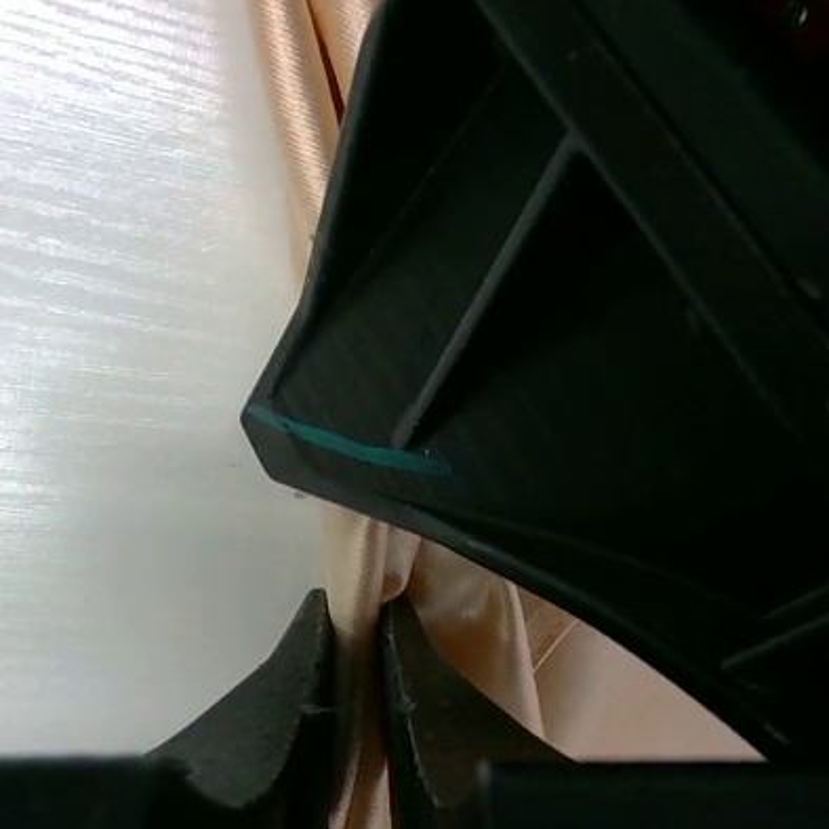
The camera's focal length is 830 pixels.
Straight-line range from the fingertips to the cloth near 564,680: 2.0 in.
